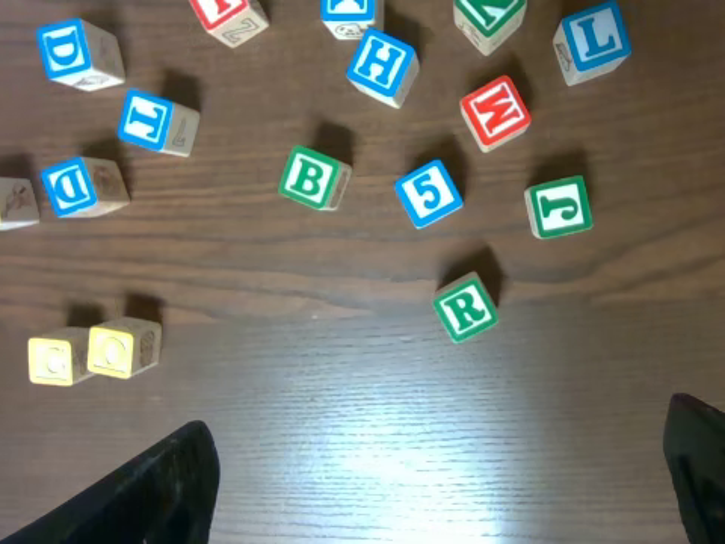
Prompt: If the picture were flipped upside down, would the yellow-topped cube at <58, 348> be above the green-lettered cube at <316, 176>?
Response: yes

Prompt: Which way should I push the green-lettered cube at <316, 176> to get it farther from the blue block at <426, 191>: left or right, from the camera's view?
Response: left

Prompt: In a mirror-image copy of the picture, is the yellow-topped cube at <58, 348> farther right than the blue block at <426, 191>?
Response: yes

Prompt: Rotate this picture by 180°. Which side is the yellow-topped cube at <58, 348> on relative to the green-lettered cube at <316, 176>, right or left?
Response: right

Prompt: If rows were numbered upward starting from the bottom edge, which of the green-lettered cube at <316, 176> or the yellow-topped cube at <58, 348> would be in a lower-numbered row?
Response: the yellow-topped cube

